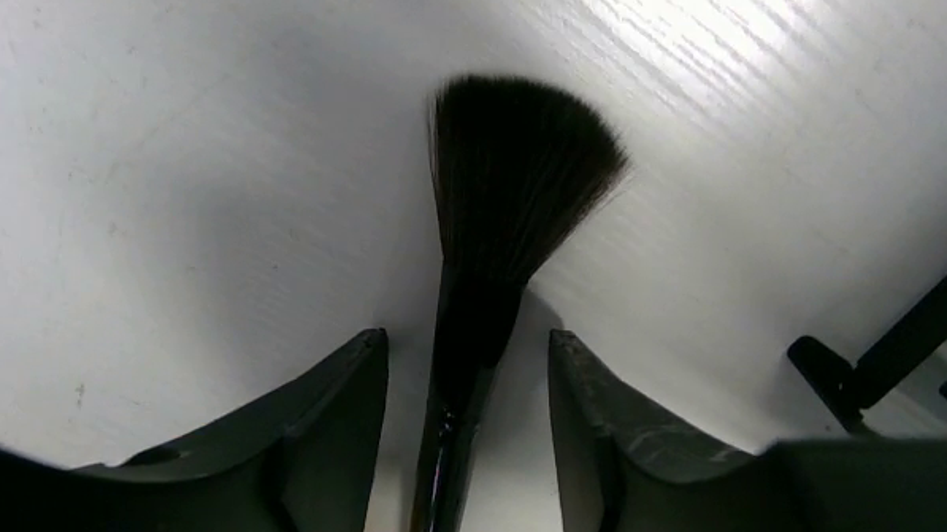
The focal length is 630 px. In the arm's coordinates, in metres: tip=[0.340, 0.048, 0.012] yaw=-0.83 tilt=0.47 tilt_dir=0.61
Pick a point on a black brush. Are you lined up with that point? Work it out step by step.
Black brush: at (509, 186)
Where the gripper would land: (465, 342)
Offset right in the picture ≈ 0.010 m
Offset up in the picture ≈ 0.039 m
Picture right, in the arm's axes = (cos(yaw), sin(yaw)) = (cos(-0.83), sin(-0.83)) = (0.675, -0.738)
Picture up, in the arm's axes = (-sin(yaw), cos(yaw)) = (0.738, 0.675)
Move = offset right × picture right + offset up × picture up = 0.010 × (0.675, -0.738) + 0.039 × (0.738, 0.675) = (0.036, 0.019) m
New position = tip + move = (0.340, 0.048) + (0.036, 0.019) = (0.376, 0.067) m
Length of the move = √(0.036² + 0.019²) = 0.041 m
Lined up (within 0.02 m)? 0.041 ≥ 0.02, so no
